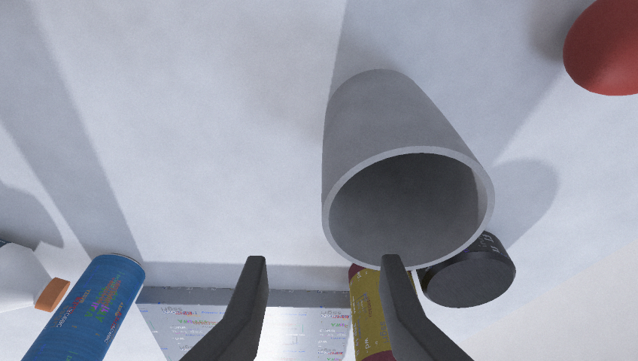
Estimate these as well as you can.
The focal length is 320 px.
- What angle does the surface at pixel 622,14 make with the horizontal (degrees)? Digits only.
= 65
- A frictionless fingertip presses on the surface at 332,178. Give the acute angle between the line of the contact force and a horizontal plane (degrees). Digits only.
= 0
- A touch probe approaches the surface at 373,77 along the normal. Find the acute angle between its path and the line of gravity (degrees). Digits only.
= 87
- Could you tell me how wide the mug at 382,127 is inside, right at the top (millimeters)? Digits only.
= 73
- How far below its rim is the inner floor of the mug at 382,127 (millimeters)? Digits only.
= 98
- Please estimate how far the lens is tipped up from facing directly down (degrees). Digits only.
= 37
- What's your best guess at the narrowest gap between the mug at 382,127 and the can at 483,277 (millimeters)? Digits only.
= 70
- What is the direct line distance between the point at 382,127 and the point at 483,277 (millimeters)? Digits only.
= 220
